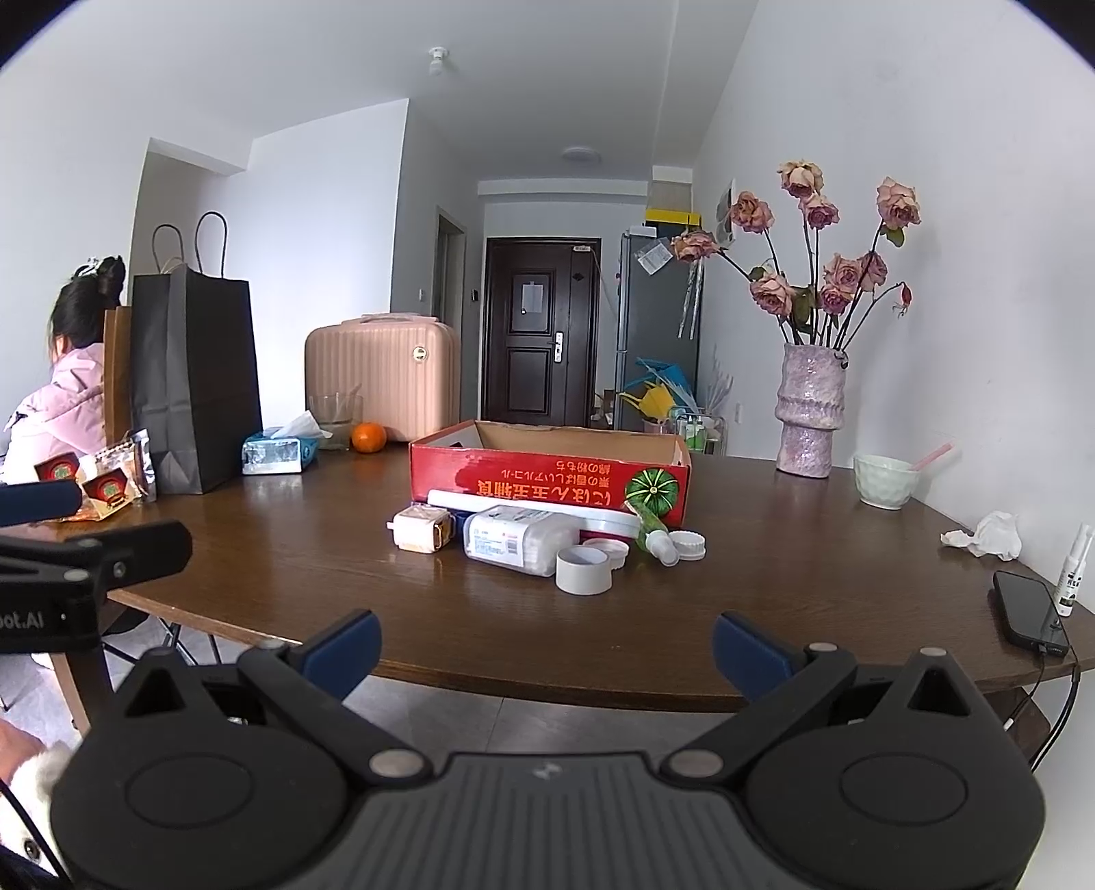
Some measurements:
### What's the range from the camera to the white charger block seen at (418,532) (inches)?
Approx. 17.8 inches.

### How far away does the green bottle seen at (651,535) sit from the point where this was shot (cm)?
Approx. 46.2 centimeters.

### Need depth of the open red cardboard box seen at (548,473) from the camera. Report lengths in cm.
Approx. 56.1 centimeters.

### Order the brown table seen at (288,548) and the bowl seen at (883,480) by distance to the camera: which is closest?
The brown table.

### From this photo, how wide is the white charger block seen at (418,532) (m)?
Approx. 0.060 meters.

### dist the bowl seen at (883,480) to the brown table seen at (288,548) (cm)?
Approx. 77.7 centimeters.

